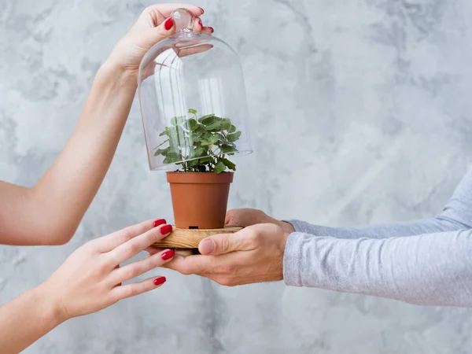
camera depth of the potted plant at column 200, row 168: 1.37 meters
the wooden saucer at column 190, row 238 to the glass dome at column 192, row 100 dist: 0.24 meters
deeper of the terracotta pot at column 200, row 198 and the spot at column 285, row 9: The spot at column 285, row 9
